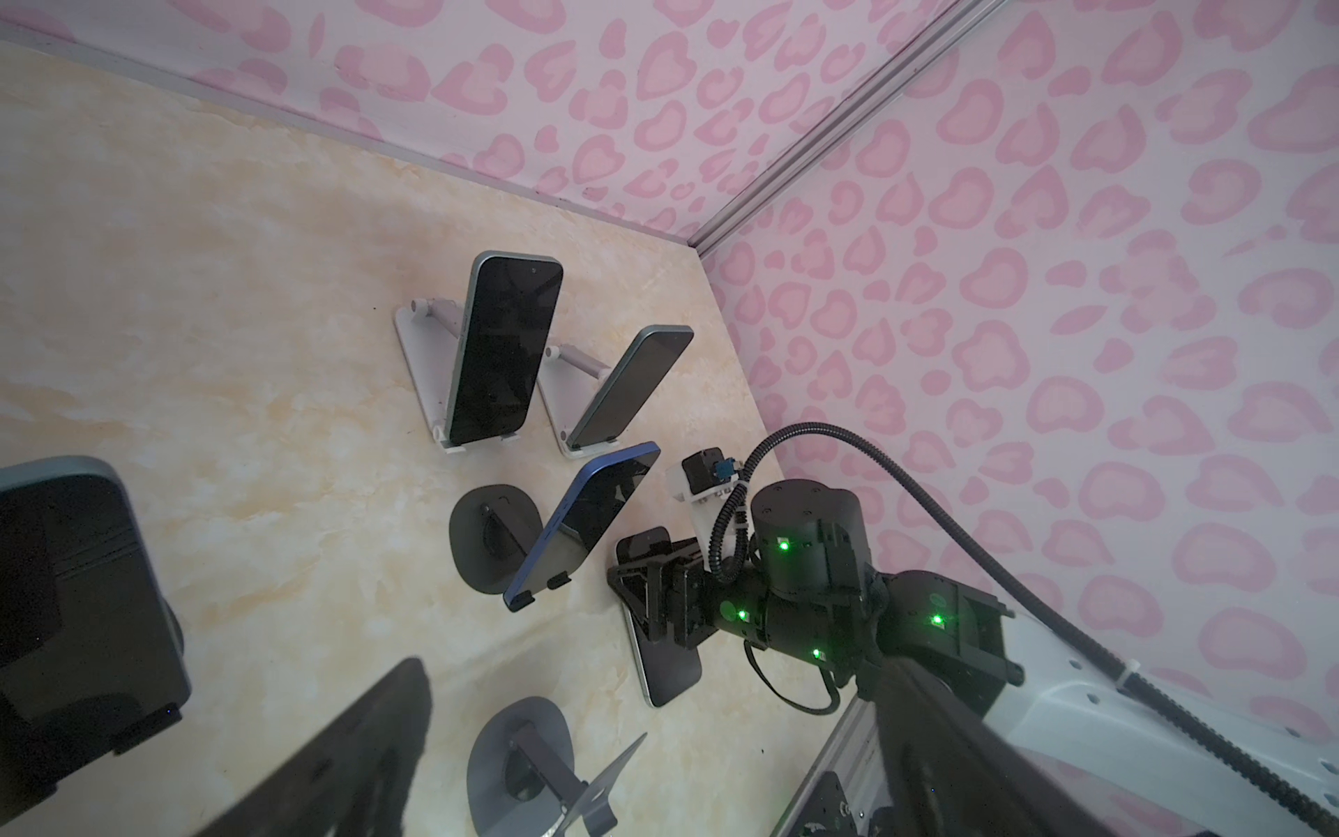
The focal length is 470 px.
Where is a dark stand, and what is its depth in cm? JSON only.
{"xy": [495, 530], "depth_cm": 38.4}
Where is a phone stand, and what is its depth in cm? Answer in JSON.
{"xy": [527, 794], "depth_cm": 32.9}
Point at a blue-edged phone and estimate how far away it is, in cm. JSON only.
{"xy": [607, 480], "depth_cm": 28.7}
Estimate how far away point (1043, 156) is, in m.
0.55
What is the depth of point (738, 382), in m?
0.76
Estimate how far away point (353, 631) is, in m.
0.30
